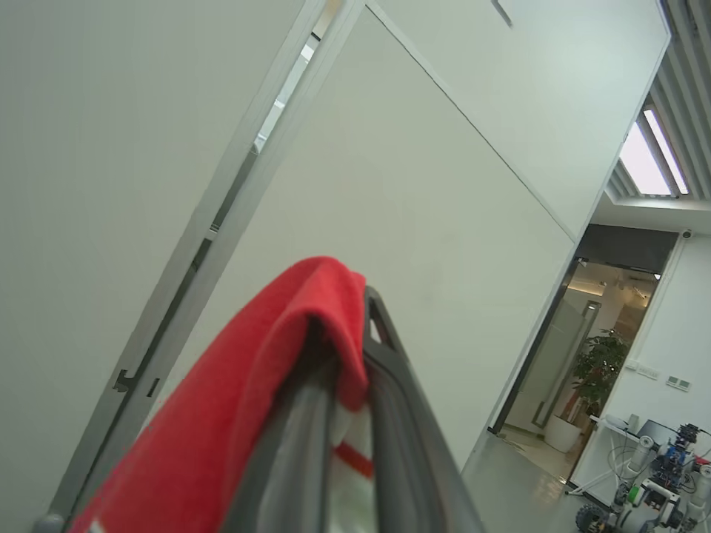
How far from the camera would you say point column 374, row 33 is?
approx. 64.7 cm
Estimate depth: point column 506, row 239.
approx. 97.6 cm
Camera distance of point column 614, row 112?
approx. 110.7 cm
Depth estimate for point column 560, row 478, please.
approx. 337.4 cm
Does point column 566, row 463 or point column 538, row 168 sit farther from the camera?
point column 566, row 463
Work out how far point column 538, row 168 is from point column 566, row 463.
approx. 366.0 cm
